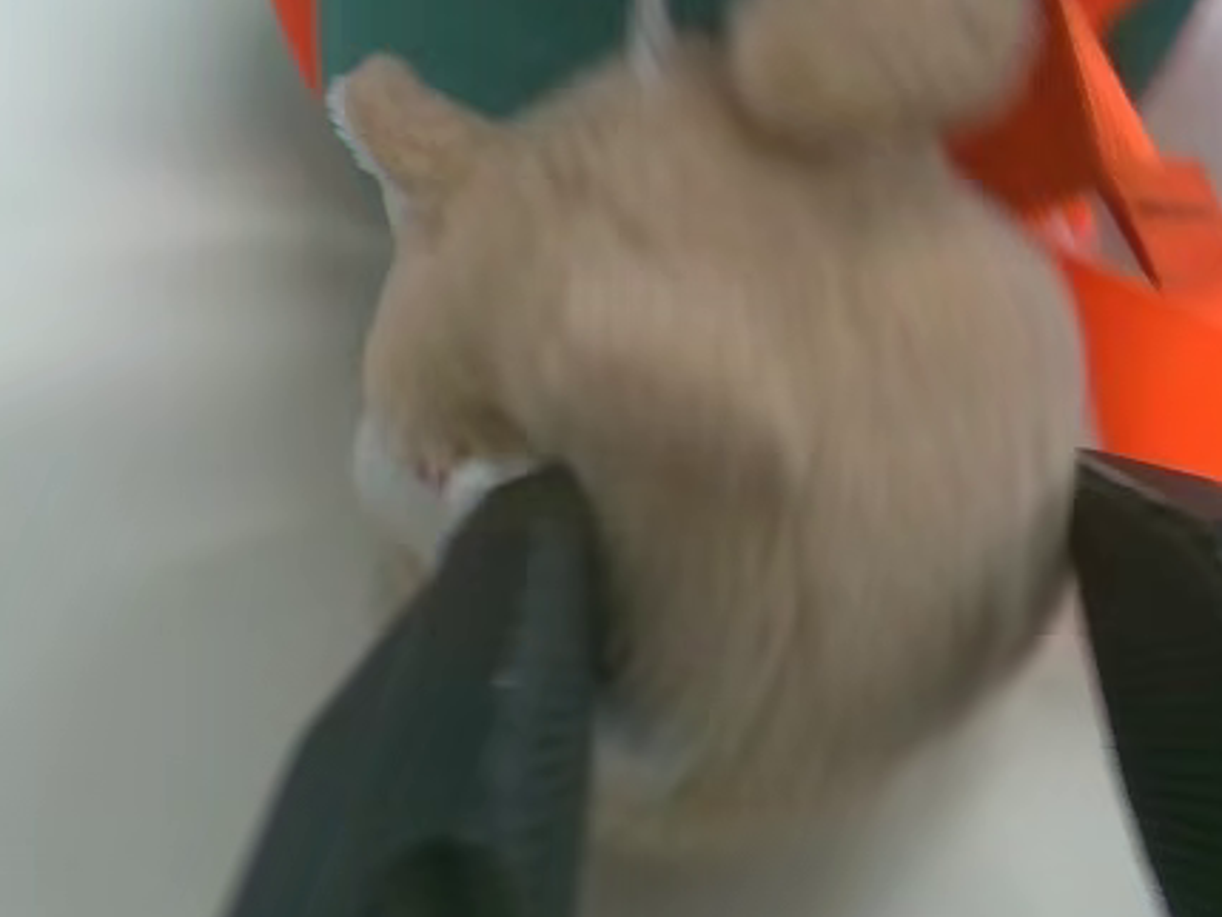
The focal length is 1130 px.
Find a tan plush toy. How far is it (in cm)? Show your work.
Pixel: (713, 280)
Edges: (647, 75), (897, 762)
Span in the image = √((897 − 647)² + (762 − 75)²) = 731 px
Actual span ≈ 6.0 cm
Distance = focal length × actual span ÷ span in the image = 1130 × 6.0 ÷ 731 = 9.3 cm
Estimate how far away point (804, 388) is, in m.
0.08
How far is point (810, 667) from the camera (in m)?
0.09
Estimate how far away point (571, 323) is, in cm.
8.4
